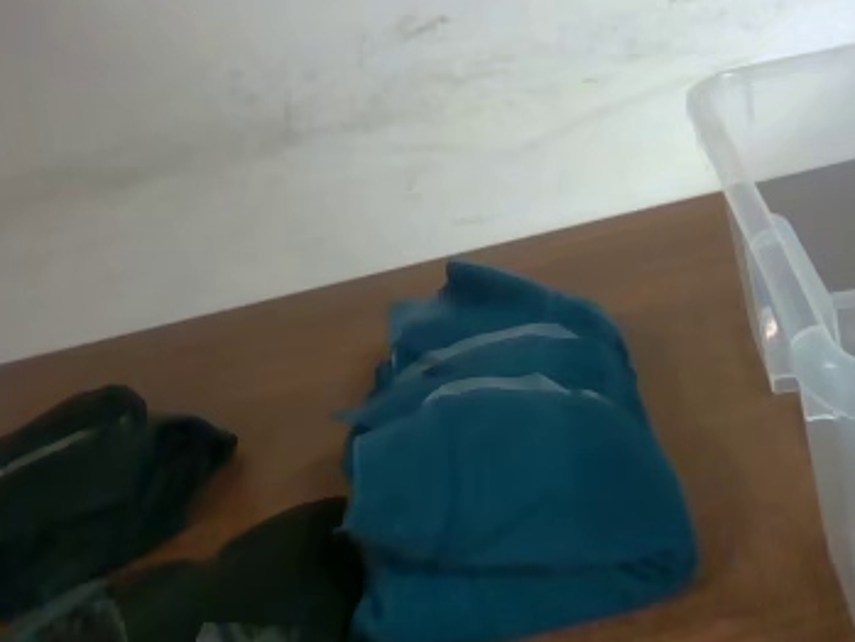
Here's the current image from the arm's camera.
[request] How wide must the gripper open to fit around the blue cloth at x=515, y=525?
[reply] Approx. 0.114 m.
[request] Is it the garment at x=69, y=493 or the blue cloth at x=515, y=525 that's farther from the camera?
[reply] The garment.
